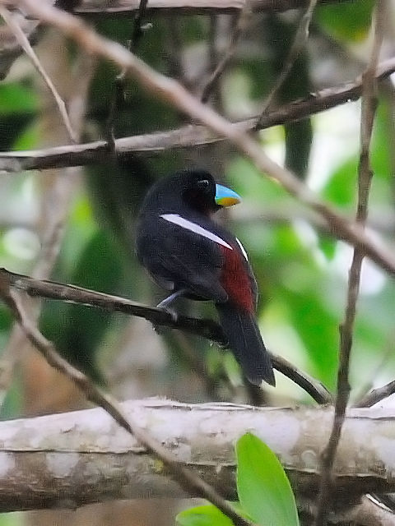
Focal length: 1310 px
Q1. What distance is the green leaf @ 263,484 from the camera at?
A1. 85.5 centimeters

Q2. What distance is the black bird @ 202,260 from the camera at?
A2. 121.1 centimeters

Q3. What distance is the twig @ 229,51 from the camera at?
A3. 95.3 centimeters

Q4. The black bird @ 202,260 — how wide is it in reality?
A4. 8.6 centimeters

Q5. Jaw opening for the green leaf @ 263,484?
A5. 3.3 centimeters

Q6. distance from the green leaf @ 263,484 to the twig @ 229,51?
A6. 31.6 centimeters

